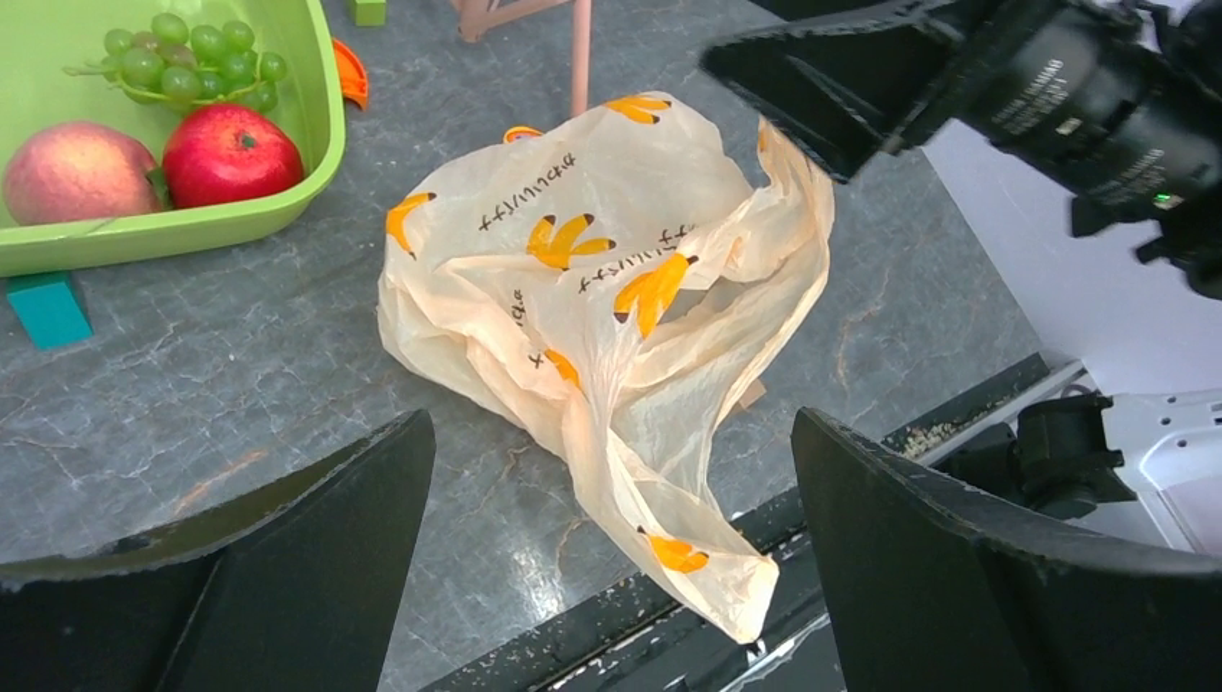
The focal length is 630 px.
The distance of the teal cube at x=43, y=302 from the bag at x=595, y=227 is about 32.0cm.
End to end, the teal cube at x=43, y=302 spans about 4.0cm.
